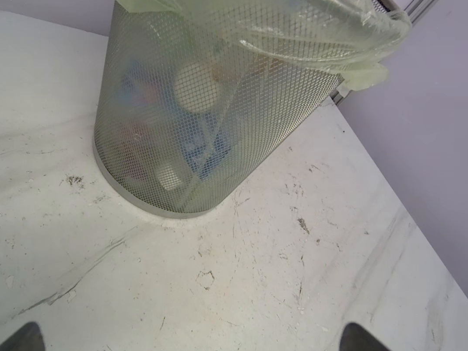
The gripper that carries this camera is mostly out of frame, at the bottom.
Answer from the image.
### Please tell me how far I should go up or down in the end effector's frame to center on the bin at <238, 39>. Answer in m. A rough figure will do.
Move 0.07 m up.

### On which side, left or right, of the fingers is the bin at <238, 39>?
Easy: right.

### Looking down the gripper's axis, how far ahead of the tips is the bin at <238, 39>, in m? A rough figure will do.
Estimated 0.15 m.

